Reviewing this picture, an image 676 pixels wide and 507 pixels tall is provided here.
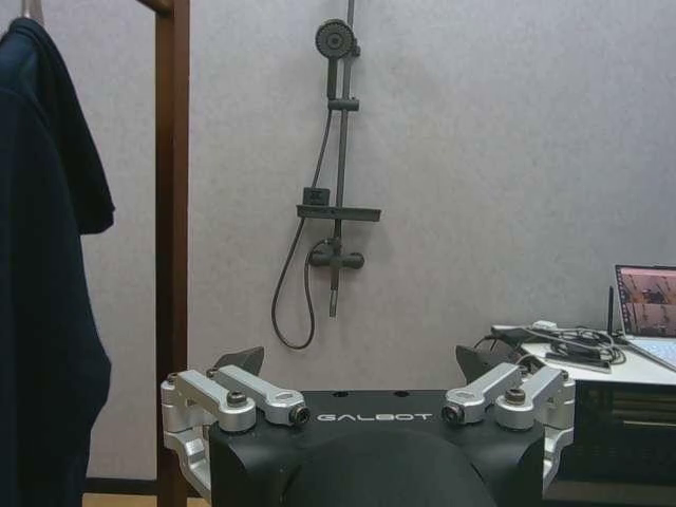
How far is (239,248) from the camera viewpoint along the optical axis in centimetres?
149.8

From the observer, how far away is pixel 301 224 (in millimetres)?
1476

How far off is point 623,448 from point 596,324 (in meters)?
0.49

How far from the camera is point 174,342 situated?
2.262 feet

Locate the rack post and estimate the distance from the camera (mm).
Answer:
[173, 211], 663 mm

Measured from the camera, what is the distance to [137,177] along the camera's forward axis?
4.835 ft

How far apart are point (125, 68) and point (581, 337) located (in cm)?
176.0

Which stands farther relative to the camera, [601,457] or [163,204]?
[601,457]

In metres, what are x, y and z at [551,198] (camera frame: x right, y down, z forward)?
(0.759, -0.218, 1.480)

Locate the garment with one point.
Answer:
(42, 263)

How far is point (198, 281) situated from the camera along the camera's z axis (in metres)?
1.51

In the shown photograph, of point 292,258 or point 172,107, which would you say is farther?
point 292,258

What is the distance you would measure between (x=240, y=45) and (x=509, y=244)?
1179mm

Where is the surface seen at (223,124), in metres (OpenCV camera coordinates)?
(-0.408, -0.474, 1.456)

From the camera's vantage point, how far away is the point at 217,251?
149.9 centimetres

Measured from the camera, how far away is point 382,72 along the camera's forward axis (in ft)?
4.72

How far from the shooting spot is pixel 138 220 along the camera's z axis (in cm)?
148.8

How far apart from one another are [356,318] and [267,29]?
1.06 m
